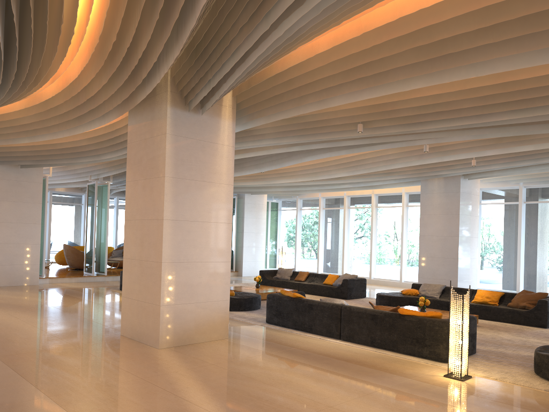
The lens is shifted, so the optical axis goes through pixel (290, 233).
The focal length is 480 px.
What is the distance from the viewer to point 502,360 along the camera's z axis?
22.3 feet

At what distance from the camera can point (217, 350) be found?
273 inches

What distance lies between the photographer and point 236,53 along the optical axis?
5017 millimetres

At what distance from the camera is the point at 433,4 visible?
186 inches

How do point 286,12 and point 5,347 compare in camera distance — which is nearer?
point 286,12

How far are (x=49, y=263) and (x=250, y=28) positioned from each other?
67.5ft

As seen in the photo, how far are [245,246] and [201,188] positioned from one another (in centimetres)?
1297

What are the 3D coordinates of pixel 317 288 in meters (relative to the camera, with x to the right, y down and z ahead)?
(0.77, 1.62, 13.95)

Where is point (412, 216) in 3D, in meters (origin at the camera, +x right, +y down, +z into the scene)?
(4.44, -0.62, 17.45)

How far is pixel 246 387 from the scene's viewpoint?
17.2 ft

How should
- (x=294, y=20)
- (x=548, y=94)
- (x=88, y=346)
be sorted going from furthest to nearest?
(x=88, y=346) > (x=548, y=94) > (x=294, y=20)

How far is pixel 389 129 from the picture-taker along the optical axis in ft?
26.4

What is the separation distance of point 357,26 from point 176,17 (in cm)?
206

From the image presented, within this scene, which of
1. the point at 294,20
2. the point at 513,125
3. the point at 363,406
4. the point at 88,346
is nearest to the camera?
the point at 294,20

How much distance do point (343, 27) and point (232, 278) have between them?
14.5 m

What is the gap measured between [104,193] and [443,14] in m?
14.4

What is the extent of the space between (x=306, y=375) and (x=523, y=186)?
1161 centimetres

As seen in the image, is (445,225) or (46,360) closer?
(46,360)

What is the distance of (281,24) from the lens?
432 centimetres

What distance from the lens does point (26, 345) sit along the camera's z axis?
6.86 meters

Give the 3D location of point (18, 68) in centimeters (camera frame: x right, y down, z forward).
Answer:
(-389, -236, 680)

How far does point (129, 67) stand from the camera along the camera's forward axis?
6030 mm
